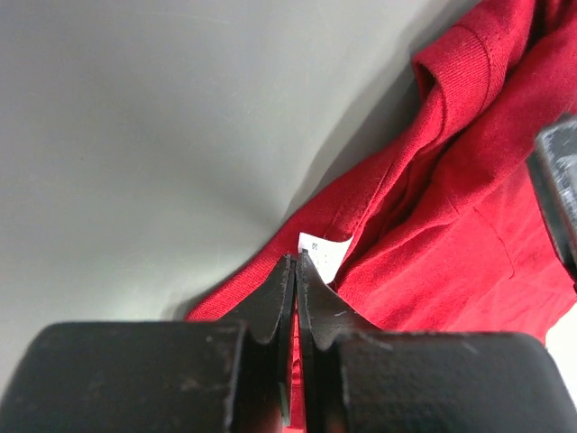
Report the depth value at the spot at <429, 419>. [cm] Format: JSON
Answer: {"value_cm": 2.9}
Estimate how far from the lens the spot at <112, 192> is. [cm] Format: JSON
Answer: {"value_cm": 11.0}
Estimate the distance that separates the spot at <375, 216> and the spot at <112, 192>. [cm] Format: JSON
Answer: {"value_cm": 10.9}
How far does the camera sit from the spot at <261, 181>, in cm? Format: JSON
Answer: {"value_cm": 13.6}
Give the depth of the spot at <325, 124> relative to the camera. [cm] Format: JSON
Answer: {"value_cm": 13.6}
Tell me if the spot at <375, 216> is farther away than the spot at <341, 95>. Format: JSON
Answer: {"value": true}
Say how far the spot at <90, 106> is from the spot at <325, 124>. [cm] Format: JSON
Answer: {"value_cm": 7.9}
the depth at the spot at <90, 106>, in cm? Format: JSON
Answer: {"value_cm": 9.5}
